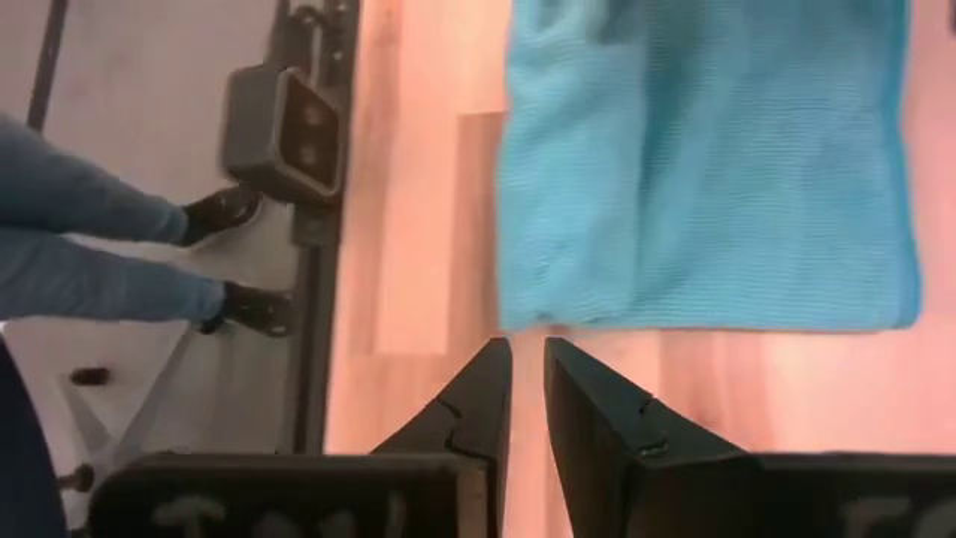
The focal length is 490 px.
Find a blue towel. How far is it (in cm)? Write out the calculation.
Pixel: (705, 199)
Edge pixels: (498, 165), (905, 165)
Size in pixels = 905 - 498 = 407 px
Physical size ≈ 15.2 cm
Depth = focal length · physical size / size in pixels = 490 · 15.2 / 407 = 18.3 cm
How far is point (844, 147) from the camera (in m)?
0.183
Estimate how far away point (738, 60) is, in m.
0.190
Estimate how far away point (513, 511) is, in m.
0.184
